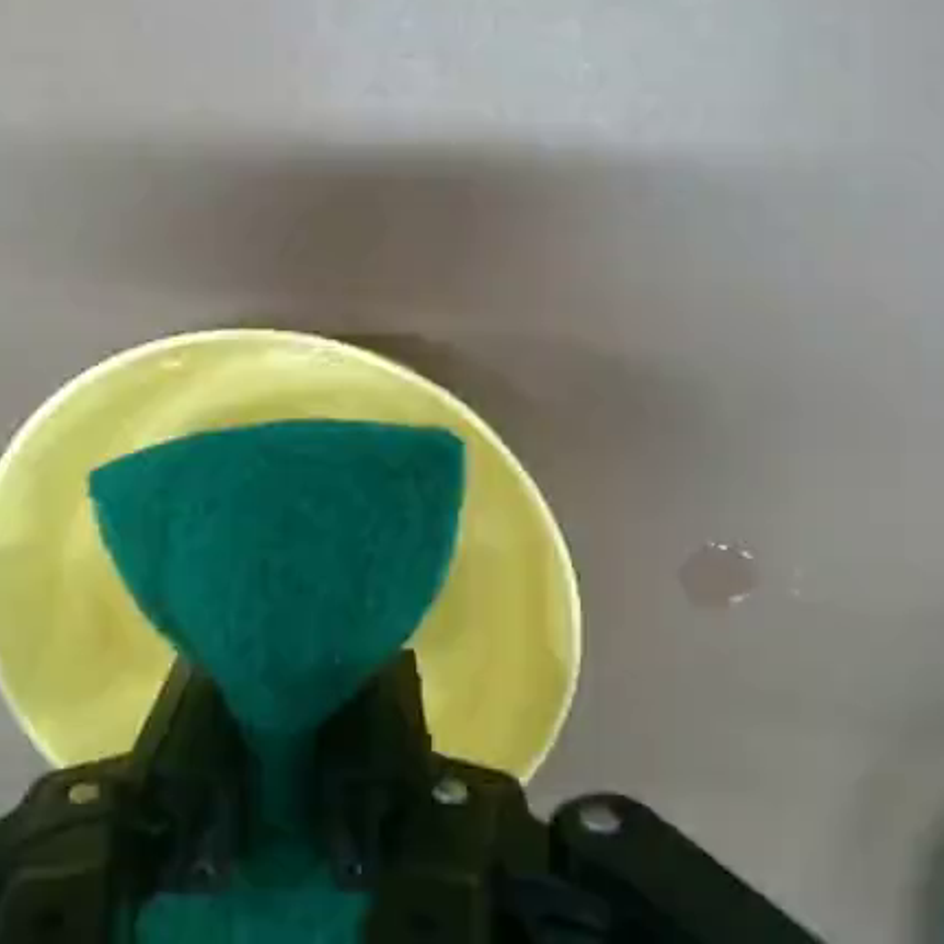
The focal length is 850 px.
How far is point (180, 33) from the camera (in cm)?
17.5
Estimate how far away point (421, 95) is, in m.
0.173
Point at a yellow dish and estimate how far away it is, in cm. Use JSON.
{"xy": [77, 660], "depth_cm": 18.7}
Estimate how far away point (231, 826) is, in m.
0.108
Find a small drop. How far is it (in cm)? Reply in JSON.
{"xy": [717, 572], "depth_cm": 19.7}
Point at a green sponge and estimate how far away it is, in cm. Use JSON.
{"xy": [283, 548], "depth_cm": 12.7}
